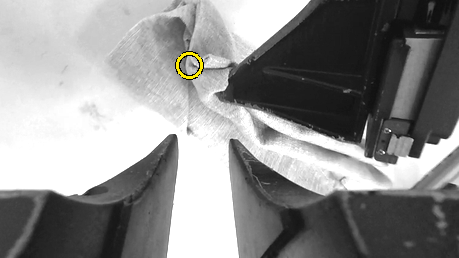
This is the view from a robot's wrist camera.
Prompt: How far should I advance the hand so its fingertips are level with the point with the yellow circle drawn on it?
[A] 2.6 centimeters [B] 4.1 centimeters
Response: [B] 4.1 centimeters

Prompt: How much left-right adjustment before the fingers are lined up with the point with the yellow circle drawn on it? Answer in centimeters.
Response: Left 0.8 centimeters.

